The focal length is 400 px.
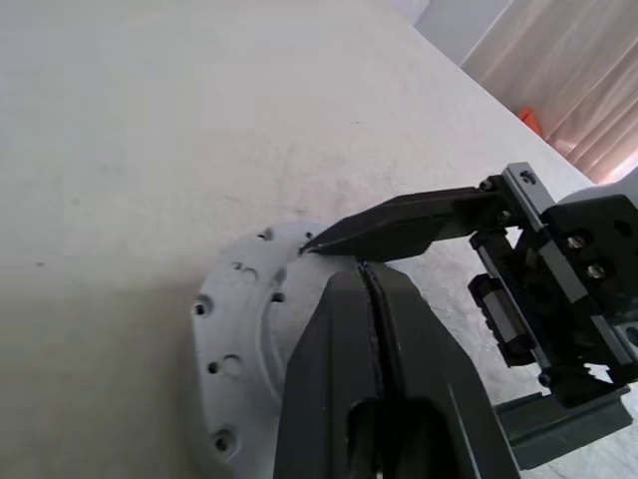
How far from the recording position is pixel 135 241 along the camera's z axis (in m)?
0.140

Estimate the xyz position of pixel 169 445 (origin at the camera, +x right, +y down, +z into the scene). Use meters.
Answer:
(-0.041, 0.057, 0.109)

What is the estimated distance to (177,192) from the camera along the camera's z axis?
0.533ft

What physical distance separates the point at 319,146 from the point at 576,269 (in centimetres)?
15.5

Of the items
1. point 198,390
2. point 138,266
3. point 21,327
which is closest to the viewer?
point 198,390

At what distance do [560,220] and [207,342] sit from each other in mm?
108

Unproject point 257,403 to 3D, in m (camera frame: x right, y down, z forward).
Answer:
(-0.014, 0.037, 0.089)

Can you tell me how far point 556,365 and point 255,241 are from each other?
104 mm

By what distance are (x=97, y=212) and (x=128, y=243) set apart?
0.017 meters

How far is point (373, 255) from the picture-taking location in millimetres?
134

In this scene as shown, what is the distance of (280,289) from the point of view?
0.110 metres

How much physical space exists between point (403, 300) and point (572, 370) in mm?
84

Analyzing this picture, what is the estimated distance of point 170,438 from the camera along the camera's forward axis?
110 millimetres

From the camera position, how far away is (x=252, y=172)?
19.1 cm

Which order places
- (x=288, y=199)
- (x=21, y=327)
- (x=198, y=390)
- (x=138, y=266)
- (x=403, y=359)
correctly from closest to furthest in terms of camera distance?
(x=403, y=359) → (x=198, y=390) → (x=21, y=327) → (x=138, y=266) → (x=288, y=199)

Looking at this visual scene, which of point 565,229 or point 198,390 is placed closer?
point 198,390

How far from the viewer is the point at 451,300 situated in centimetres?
19.9

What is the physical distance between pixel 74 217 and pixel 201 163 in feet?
0.197

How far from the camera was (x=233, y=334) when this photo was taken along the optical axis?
0.320ft

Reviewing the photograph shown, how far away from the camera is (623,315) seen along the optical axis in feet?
0.351

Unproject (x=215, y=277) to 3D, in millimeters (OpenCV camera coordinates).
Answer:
(-27, 10, 106)

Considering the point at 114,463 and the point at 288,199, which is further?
the point at 288,199

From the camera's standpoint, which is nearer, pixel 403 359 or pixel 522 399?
pixel 403 359
